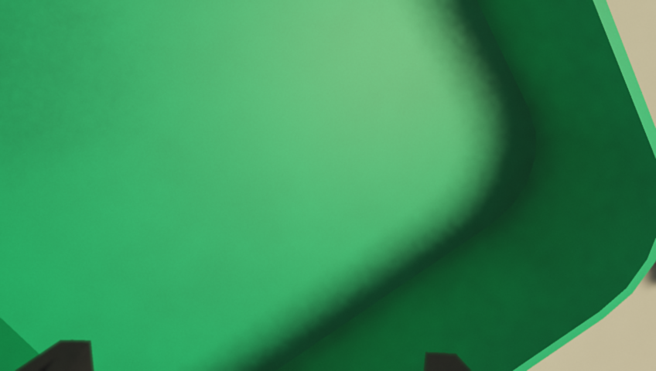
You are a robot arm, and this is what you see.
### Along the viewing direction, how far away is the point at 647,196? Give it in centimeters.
23.1

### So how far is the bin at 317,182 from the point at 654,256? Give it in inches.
5.4

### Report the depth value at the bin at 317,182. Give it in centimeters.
28.3

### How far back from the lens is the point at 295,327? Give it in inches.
12.0

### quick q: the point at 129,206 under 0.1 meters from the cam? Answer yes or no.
no

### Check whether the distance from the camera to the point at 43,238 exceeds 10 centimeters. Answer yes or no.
yes

